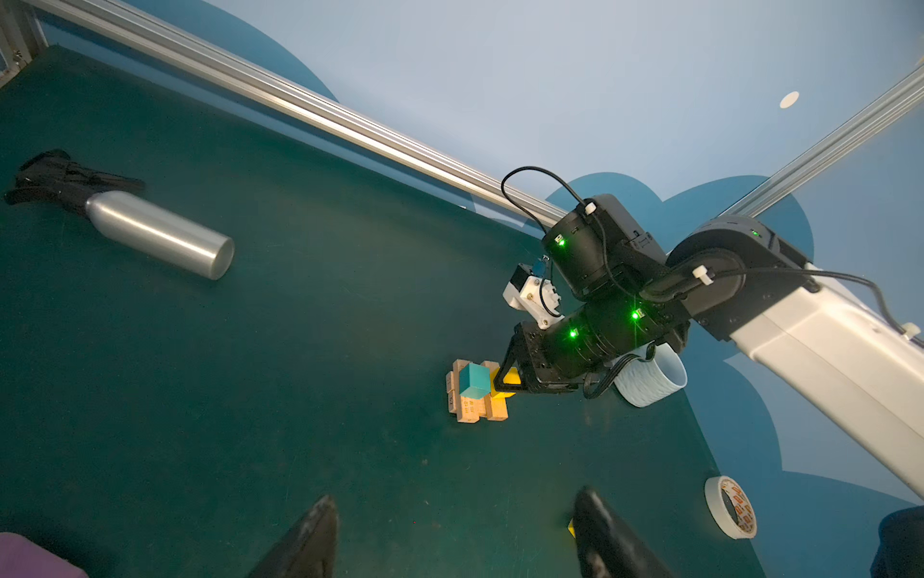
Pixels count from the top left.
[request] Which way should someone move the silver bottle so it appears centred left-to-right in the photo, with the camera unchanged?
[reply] right
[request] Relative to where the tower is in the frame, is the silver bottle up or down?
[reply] up
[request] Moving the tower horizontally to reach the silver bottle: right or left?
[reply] left
